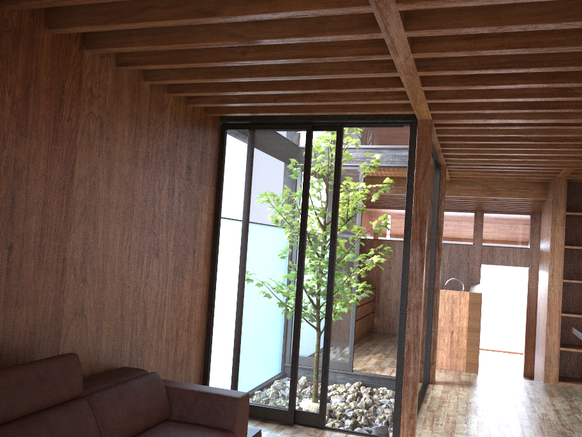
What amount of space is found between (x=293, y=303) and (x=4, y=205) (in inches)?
90.7

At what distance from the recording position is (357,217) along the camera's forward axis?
6.26 metres

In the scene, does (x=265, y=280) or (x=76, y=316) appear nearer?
(x=76, y=316)

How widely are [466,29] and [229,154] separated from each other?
248cm

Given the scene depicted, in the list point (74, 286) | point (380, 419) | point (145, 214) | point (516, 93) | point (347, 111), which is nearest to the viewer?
point (74, 286)

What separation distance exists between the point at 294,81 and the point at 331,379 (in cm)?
382

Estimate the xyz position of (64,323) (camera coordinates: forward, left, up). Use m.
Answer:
(2.91, 1.17, -0.54)

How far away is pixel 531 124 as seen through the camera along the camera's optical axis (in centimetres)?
403

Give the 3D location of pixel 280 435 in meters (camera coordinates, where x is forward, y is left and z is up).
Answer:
(3.99, 0.07, -1.53)

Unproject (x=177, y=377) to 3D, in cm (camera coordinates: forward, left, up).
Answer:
(407, 82, -115)

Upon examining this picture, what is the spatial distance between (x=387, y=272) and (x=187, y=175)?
5975 millimetres

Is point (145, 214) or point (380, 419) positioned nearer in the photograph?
point (145, 214)

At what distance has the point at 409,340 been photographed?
397cm

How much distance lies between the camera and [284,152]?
4384 millimetres

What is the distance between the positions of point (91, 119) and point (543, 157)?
161 inches

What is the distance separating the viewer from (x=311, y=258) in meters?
4.31

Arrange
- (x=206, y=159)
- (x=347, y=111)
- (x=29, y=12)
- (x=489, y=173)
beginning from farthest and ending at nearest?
(x=489, y=173), (x=206, y=159), (x=347, y=111), (x=29, y=12)

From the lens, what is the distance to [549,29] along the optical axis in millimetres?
2535

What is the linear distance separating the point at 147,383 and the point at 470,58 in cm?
246

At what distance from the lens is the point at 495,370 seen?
354 inches

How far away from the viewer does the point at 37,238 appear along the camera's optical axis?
2.70m

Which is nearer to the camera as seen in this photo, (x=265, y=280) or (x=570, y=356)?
(x=265, y=280)

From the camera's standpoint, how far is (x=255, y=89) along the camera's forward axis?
11.7ft
